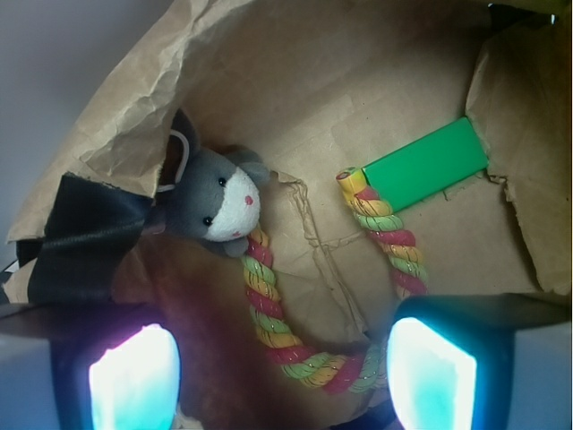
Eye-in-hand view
For this image, determine the depth of the surface at (x=401, y=98).
(a) 507 mm
(b) 162 mm
(c) 286 mm
(d) 91 mm
(b) 162 mm
distance from camera to the surface at (x=148, y=20)?
(a) 191 mm
(b) 308 mm
(c) 496 mm
(d) 800 mm
(a) 191 mm
From the camera, how far is the surface at (x=449, y=128)?
(a) 148 mm
(b) 103 mm
(c) 50 mm
(d) 71 mm
(a) 148 mm
